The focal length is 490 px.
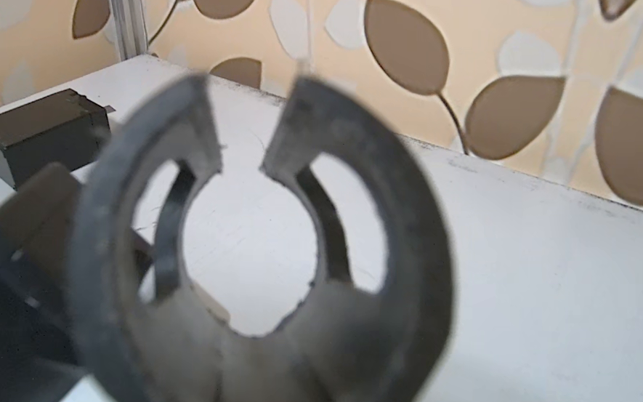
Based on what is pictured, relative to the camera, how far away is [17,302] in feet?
0.221

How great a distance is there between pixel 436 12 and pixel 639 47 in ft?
0.526

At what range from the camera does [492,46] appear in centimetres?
47.0

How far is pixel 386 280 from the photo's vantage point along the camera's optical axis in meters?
0.064

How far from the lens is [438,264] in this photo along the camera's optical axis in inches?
2.25

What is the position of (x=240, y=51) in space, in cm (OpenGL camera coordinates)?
(-10.7, 18.0, -61.9)

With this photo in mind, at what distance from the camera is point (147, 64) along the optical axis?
26.64 inches

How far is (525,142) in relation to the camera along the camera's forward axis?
492 mm

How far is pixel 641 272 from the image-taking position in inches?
15.15

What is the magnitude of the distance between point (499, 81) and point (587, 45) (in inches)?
2.75

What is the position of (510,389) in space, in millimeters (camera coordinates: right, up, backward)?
(103, -99, -293)

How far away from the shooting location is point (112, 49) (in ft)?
2.309

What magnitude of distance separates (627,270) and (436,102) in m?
0.216

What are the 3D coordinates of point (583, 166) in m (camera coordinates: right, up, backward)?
(0.230, 0.029, -0.480)

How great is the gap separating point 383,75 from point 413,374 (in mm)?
495

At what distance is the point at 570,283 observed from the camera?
0.369 m
